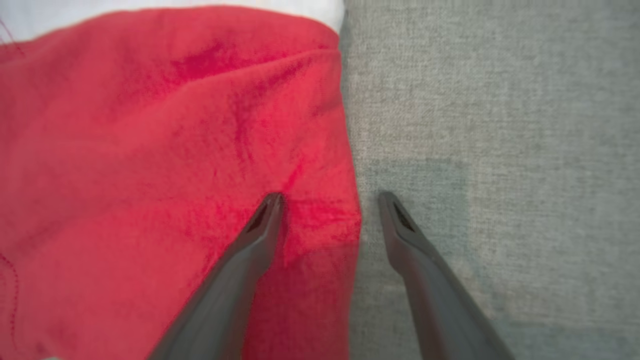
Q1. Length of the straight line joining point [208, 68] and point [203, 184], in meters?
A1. About 0.052 m.

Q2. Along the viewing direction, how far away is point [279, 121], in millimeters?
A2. About 103 mm.

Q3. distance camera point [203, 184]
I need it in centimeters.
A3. About 10.7 cm.

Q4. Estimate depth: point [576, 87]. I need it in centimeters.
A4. About 8.6 cm.

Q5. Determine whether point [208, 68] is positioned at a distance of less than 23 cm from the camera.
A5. Yes.

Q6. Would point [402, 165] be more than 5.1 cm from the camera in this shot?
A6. Yes.

